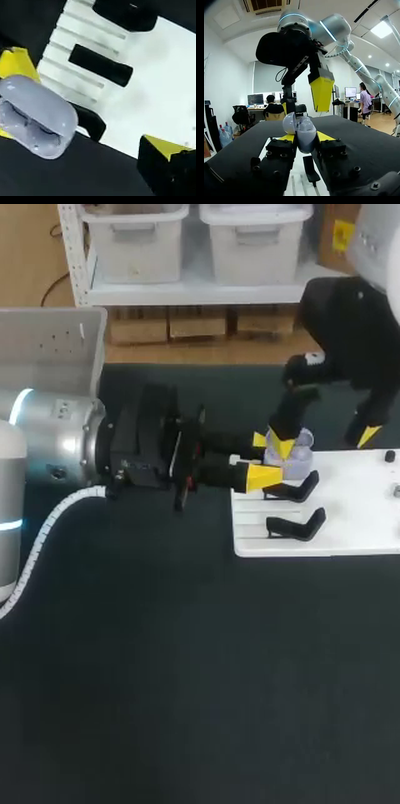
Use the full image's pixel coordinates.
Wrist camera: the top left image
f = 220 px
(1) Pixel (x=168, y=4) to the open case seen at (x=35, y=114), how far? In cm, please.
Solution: ~21.2 cm
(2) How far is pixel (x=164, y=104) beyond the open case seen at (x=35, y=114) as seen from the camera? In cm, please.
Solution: ~13.4 cm
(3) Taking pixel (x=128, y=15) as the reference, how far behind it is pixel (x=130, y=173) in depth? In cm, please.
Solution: ~5.0 cm
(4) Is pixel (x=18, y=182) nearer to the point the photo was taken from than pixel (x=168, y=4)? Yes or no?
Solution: no
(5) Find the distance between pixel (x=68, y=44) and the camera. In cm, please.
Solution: ~24.0 cm
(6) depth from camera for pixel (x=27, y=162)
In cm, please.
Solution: ~26.8 cm
